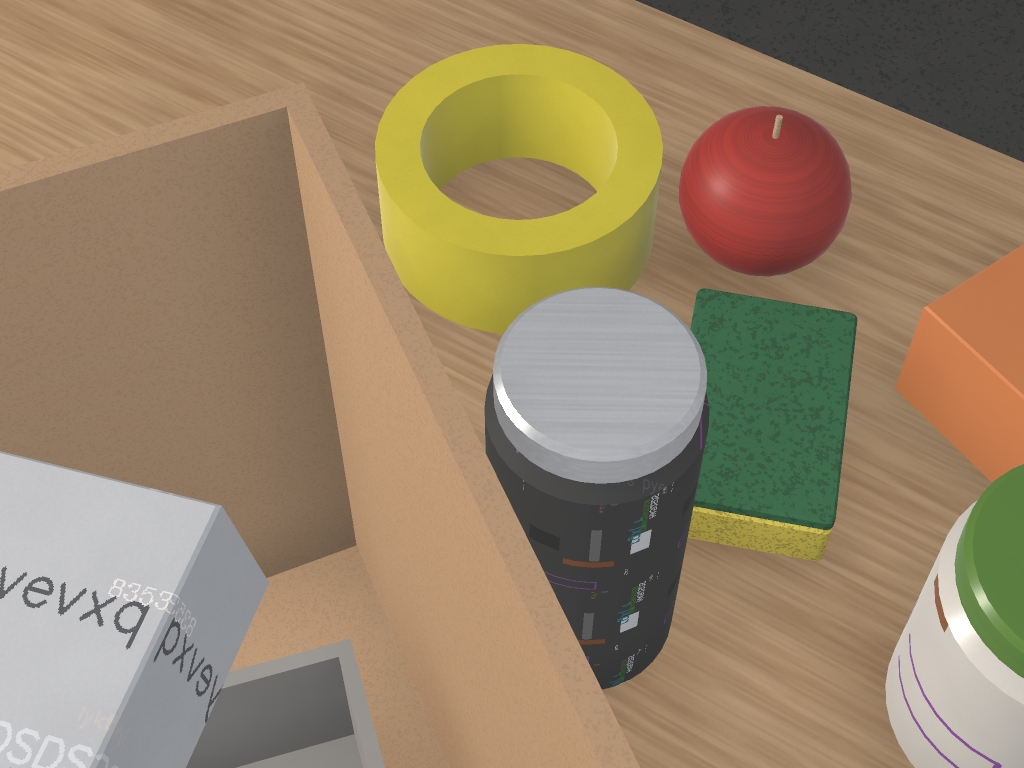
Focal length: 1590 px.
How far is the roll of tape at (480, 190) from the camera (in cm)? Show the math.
True size ≈ 10.6 cm
Endpoints: (380, 201), (660, 173)
Size in the image = sqrt((660 - 380)^2 + (201 - 173)^2) = 281 px
Depth = focal length * true size / size in the image = 1590 * 10.6 / 281 = 60.0 cm
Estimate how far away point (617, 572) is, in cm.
46.0
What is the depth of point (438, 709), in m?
0.493
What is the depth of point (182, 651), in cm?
32.5
